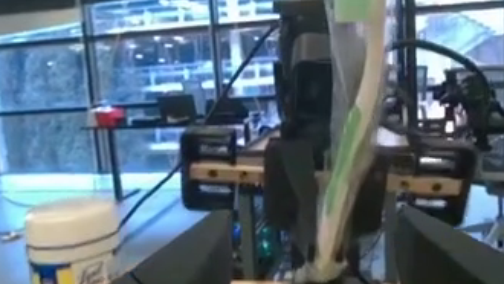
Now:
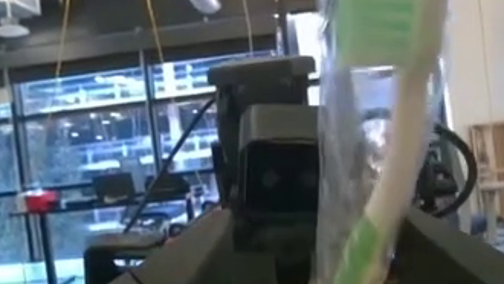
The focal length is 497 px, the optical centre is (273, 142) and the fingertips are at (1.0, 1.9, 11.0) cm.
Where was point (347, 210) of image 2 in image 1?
[346, 102]
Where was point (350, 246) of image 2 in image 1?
[346, 128]
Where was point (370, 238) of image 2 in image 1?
[357, 121]
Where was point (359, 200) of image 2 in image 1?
[353, 95]
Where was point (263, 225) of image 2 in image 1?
[308, 123]
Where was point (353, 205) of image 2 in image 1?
[348, 98]
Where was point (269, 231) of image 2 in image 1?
[313, 127]
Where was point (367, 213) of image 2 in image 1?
[357, 102]
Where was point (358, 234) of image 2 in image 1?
[350, 118]
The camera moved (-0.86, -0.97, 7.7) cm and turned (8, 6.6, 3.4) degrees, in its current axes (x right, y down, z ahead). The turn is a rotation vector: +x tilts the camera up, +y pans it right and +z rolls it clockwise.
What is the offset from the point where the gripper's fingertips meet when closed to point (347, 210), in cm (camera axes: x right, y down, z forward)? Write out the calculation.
In image 1: (346, 102)
Lens distortion: small
With the camera's turn undone = (346, 102) rotated by (-8, -6.6, -3.4) degrees = (288, 169)
Disparity in x = 288 − 347 = -59 px
Pixels from centre = 288 − 273 = 15 px
Depth = (focal length × move right − pixels from centre × move ahead) / disparity = (497 × (-0.86) − 15 × 7.7) / (-59) = (-427.42 − 115.5) / (-59) = -542.92 / (-59) = 9.2 cm
Right of the camera = (x − centre x) × depth / focal length = (347 − 273) × 9.2 / 497 = 1.4 cm
Down from the camera = (y − centre y) × depth / focal length = (210 − 142) × 9.2 / 497 = 1.3 cm
Offset = (right, down, depth) − fingertips = (1.4, 1.3, 9.2) − (1.0, 1.9, 11.0) = (0.4, -0.6, -1.8) cm
Between the fingers? maybe
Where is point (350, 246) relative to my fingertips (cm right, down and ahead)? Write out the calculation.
In image 1: (346, 128)
Lens distortion: small
With the camera's turn undone = (346, 128) rotated by (-8, -6.6, -3.4) degrees = (290, 195)
Disparity in x = 290 − 350 = -60 px
Pixels from centre = 290 − 273 = 17 px
Depth = (focal length × move right − pixels from centre × move ahead) / disparity = (497 × (-0.86) − 17 × 7.7) / (-60) = (-427.42 − 130.9) / (-60) = -558.32 / (-60) = 9.3 cm
Right of the camera = (x − centre x) × depth / focal length = (350 − 273) × 9.3 / 497 = 1.4 cm
Down from the camera = (y − centre y) × depth / focal length = (246 − 142) × 9.3 / 497 = 1.9 cm
Offset = (right, down, depth) − fingertips = (1.4, 1.9, 9.3) − (1.0, 1.9, 11.0) = (0.4, 0.0, -1.7) cm
Between the fingers? yes
